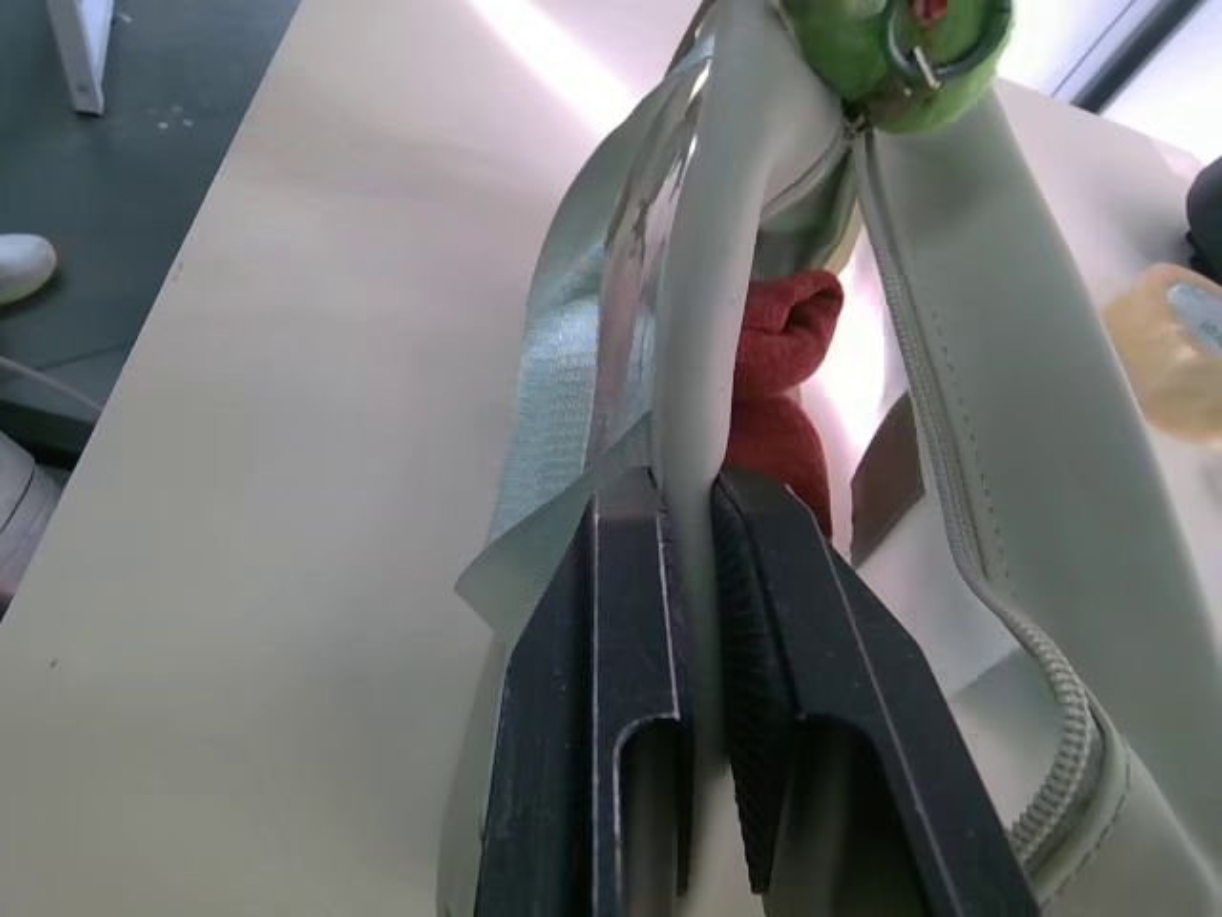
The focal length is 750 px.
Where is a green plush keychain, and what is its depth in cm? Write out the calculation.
Location: (909, 65)
Endpoints: (810, 65), (995, 65)
Size in the image = 995 - 810 = 185 px
Physical size ≈ 3.0 cm
Distance = focal length · physical size / size in the image = 750 · 3.0 / 185 = 12.2 cm
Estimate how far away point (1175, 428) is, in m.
0.436
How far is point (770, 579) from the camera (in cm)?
6.7
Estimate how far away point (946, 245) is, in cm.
13.2
